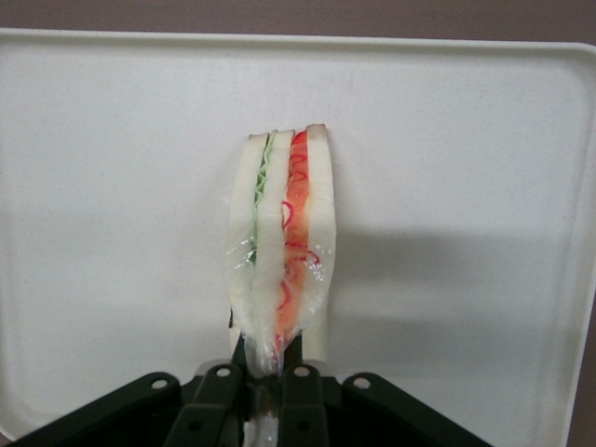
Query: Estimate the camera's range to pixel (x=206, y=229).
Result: 22.5 cm
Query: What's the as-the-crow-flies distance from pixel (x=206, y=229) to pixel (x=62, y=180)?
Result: 9.5 cm
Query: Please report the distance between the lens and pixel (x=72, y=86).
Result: 21.4 cm
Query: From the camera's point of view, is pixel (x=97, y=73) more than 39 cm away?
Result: no
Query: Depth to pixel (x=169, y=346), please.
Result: 24.1 cm
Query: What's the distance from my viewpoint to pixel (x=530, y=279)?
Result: 21.7 cm
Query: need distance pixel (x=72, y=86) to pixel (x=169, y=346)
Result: 17.3 cm
